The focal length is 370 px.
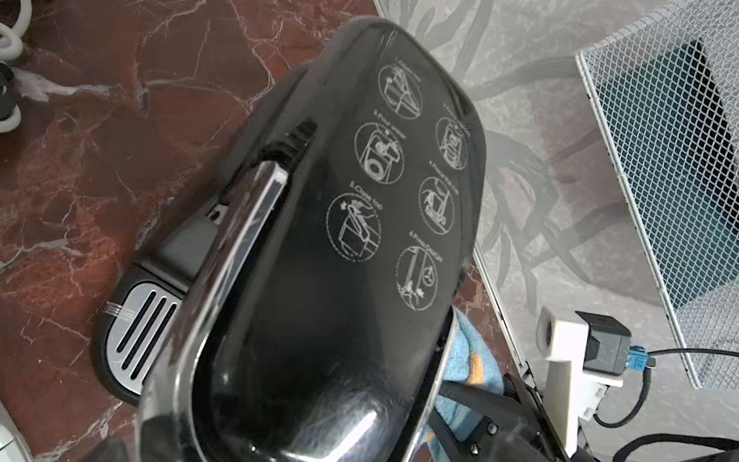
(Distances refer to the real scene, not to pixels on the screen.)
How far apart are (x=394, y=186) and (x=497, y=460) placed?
0.317 ft

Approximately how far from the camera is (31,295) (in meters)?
0.233

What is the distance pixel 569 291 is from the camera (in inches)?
24.31

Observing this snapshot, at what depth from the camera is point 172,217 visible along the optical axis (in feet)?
0.980

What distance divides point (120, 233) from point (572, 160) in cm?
55.0

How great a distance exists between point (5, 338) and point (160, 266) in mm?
109

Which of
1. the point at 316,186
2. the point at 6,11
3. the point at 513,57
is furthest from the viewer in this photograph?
the point at 513,57

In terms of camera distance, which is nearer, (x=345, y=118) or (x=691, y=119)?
(x=345, y=118)

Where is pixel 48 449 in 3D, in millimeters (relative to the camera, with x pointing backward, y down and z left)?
(-223, 142, 222)

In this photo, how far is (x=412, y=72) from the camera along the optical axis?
0.189 metres

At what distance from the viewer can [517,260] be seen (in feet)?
2.141

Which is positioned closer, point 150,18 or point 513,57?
point 150,18

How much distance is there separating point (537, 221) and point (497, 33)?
257mm

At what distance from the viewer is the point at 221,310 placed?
10.6cm

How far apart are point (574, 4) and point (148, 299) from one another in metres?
0.555

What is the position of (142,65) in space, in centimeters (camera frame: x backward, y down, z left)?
(-31.5, -14.0, 20.6)

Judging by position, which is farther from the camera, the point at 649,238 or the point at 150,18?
the point at 649,238

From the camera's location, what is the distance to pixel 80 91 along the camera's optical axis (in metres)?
0.277

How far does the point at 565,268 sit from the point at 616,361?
1.166ft

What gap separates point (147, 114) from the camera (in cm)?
31.1

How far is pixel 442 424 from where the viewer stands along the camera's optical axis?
298 mm

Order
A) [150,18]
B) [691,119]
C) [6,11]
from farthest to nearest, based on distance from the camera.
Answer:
[691,119] > [150,18] > [6,11]

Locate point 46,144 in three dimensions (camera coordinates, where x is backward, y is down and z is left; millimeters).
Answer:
(-255, -63, 250)
